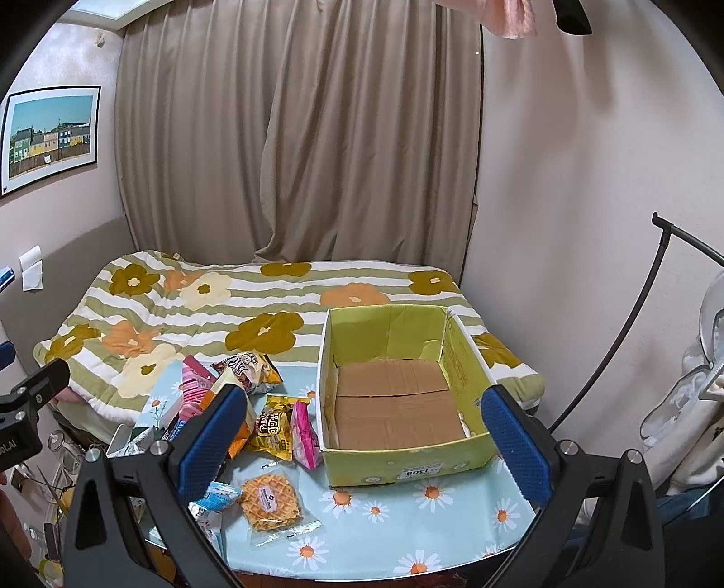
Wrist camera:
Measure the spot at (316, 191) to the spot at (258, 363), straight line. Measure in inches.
44.8 inches
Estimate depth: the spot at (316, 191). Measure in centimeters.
136.4 centimeters
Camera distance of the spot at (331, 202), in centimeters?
146.2 centimeters
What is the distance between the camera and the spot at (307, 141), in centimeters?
121.8 centimeters
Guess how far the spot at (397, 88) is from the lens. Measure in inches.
42.2 inches
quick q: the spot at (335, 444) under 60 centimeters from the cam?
Yes
